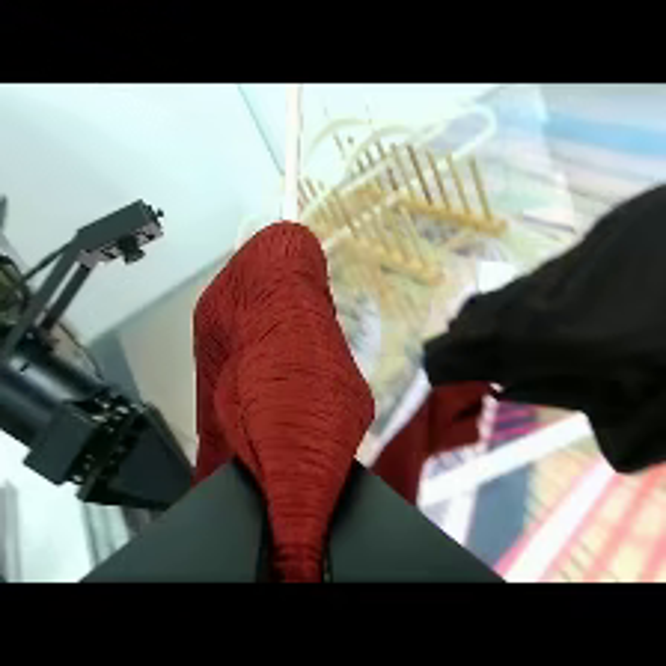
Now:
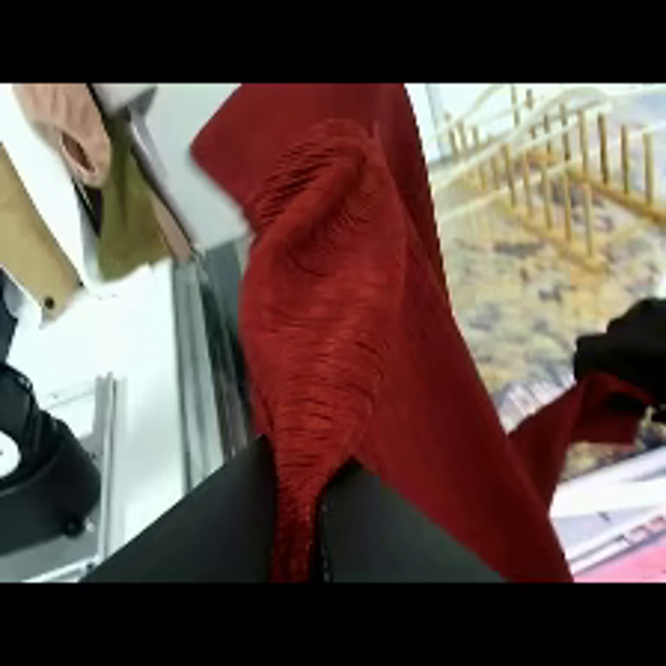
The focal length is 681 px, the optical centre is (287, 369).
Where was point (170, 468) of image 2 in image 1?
[79, 556]
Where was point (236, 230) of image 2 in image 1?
[116, 317]
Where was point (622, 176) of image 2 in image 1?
[441, 196]
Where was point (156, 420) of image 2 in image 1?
[59, 514]
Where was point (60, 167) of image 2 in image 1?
out of view
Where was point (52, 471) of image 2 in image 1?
out of view
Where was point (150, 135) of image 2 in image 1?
[10, 245]
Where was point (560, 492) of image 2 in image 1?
[427, 482]
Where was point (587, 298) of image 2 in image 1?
[426, 307]
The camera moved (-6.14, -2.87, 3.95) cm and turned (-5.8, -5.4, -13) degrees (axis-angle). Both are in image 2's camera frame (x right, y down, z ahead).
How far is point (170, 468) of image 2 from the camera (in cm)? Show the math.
Match in image 1: (79, 556)
Lens distortion: small
With the camera's turn undone = (79, 556) rotated by (5.8, 5.4, 13) degrees = (123, 439)
Shift in x = 123 - 170 = -47 px
Pixels from centre = 123 - 287 = -164 px
Depth = (focal length × move right - pixels from centre × move ahead) / shift = (681 × (-6.14) - (-164) × 3.95) / (-47) = (-4181.34 - (-647.8)) / (-47) = -3533.54 / (-47) = 75.2 cm
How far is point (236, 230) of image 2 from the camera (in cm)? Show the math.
Match in image 1: (116, 317)
Lens distortion: small
With the camera's turn undone = (116, 317) rotated by (5.8, 5.4, 13) degrees = (204, 219)
Shift in x = 204 - 236 = -32 px
Pixels from centre = 204 - 287 = -83 px
Depth = (focal length × move right - pixels from centre × move ahead) / shift = (681 × (-6.14) - (-83) × 3.95) / (-32) = (-4181.34 - (-327.85)) / (-32) = -3853.49 / (-32) = 120.4 cm
